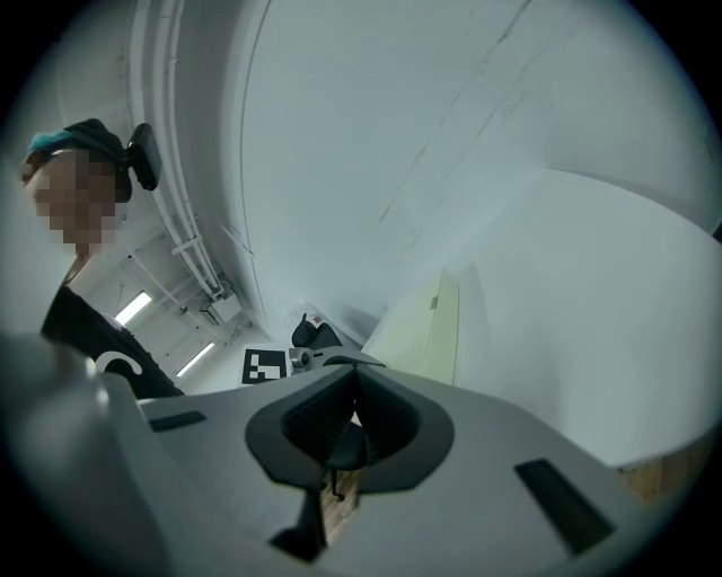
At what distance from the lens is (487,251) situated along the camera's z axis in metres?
0.370

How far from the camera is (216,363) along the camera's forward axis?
3.704 m

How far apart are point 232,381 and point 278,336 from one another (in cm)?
225.5

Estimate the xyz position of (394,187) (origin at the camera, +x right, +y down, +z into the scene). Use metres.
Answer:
(0.118, -0.358, 0.571)

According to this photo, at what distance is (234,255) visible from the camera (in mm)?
2102

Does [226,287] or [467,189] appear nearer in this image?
[467,189]

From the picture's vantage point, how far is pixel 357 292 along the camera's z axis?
107.0 centimetres

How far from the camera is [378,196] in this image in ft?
2.046

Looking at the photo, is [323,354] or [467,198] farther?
[467,198]

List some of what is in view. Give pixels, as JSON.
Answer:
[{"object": "folder", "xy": [429, 327]}]

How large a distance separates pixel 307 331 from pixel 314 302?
0.368 m

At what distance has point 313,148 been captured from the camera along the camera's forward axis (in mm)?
625

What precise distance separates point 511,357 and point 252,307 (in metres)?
4.154

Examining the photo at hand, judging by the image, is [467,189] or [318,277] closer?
[467,189]

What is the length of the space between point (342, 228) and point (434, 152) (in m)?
0.525

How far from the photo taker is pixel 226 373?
3730 millimetres

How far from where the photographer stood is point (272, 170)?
827 mm

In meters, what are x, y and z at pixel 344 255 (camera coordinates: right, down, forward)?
(-0.096, -0.165, 0.928)
